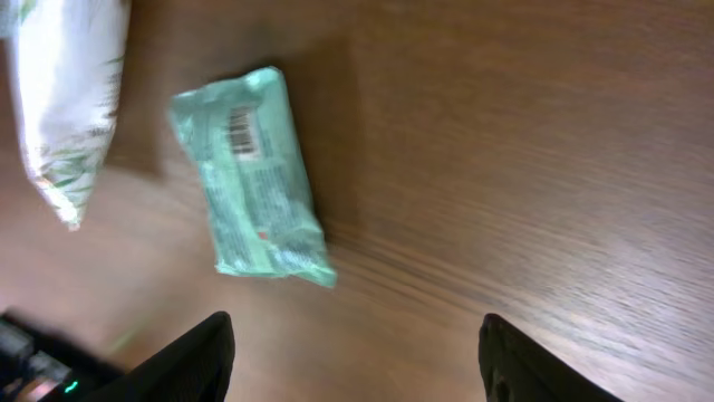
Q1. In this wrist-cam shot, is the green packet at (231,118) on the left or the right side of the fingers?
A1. left

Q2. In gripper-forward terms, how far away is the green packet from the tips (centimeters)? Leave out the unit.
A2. 10.2

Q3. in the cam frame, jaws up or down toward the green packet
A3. up

